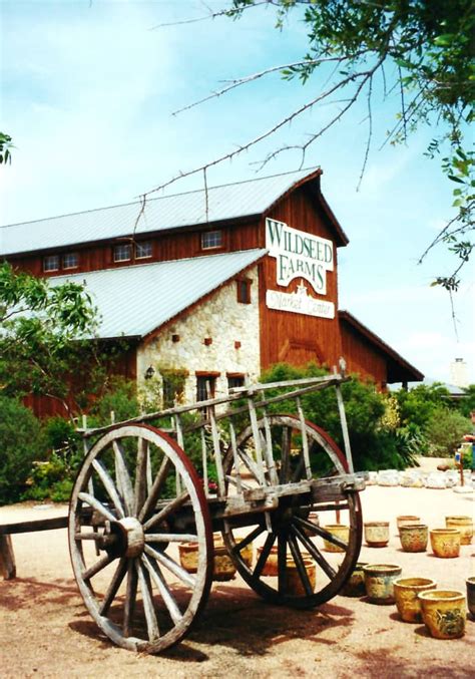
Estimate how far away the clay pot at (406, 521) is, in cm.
1042.2
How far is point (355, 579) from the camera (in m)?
7.172
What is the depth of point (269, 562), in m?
7.723
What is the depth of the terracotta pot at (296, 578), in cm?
693.0
